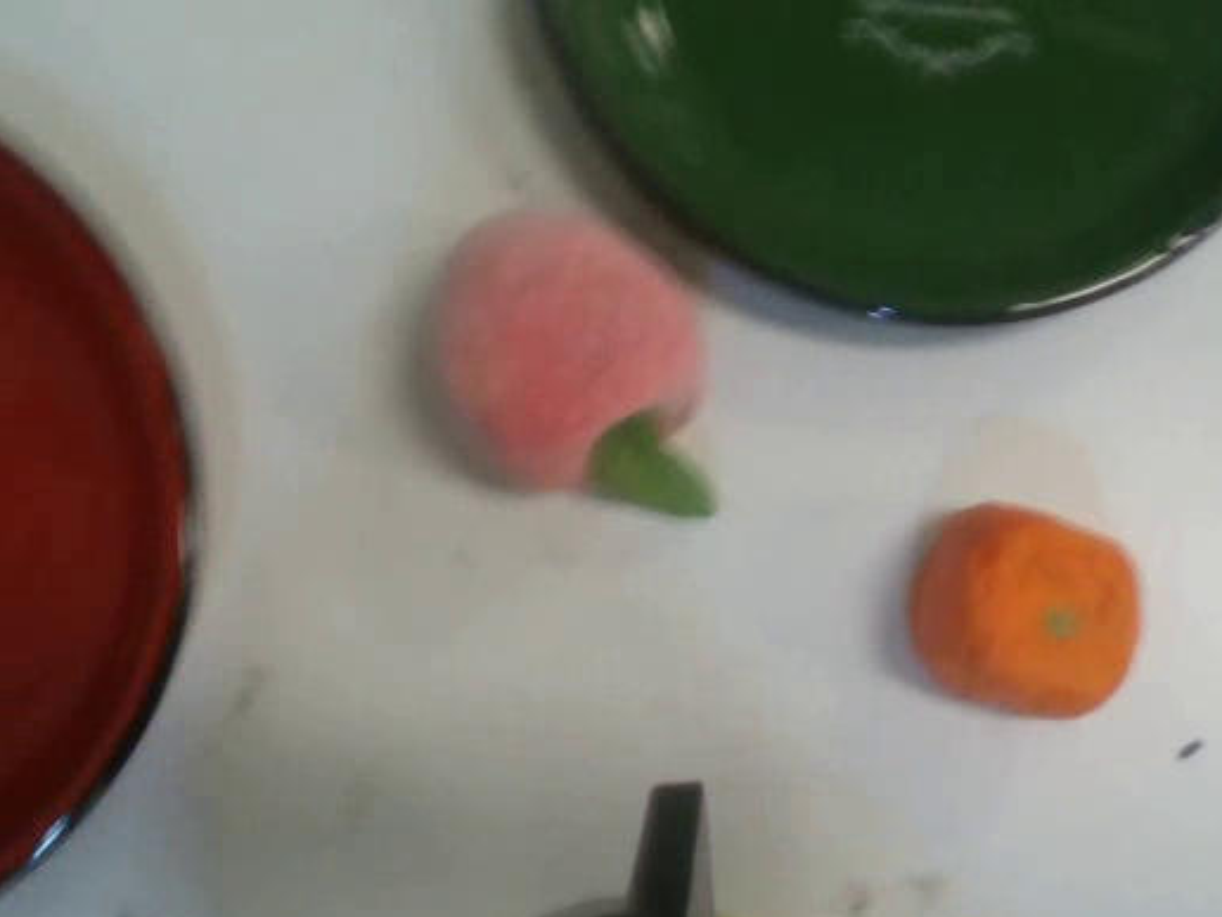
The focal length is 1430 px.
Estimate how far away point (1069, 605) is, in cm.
36.2
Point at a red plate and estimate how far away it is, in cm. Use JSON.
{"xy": [67, 520], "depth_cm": 39.3}
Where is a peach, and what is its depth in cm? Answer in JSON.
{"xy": [567, 354], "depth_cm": 34.7}
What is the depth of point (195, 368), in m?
0.401
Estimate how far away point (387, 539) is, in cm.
40.3
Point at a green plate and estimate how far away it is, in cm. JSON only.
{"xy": [943, 167], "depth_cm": 41.4}
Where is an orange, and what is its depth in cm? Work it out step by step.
Location: (1026, 607)
Endpoints: (907, 582), (1139, 640)
Size in pixels = √((1139 − 907)² + (640 − 582)²) = 239 px
True size ≈ 6.4 cm
Distance from the camera = focal length × true size ÷ size in pixels = 1430 × 6.4 ÷ 239 = 38.3 cm
